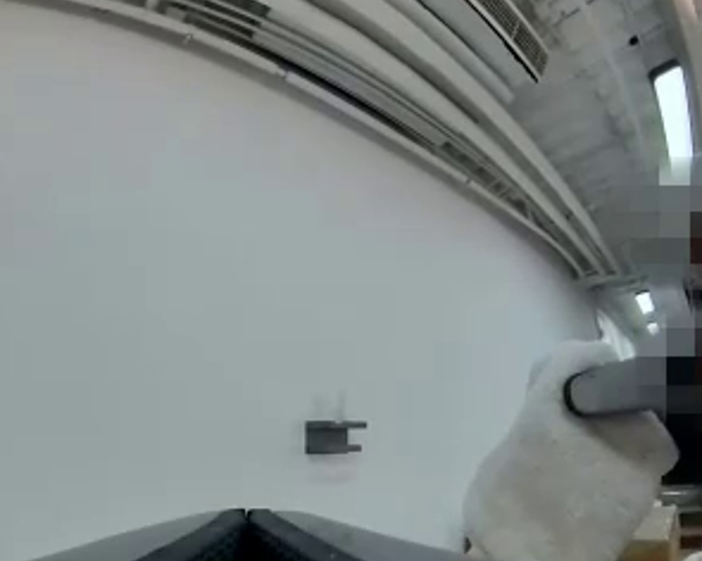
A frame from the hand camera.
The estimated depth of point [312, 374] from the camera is 121.3 cm.
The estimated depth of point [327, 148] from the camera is 175.5 cm.
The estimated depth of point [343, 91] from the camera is 200.6 cm.
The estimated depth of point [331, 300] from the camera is 140.0 cm.
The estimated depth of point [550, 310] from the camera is 348.5 cm.
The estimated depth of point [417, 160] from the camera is 239.5 cm.
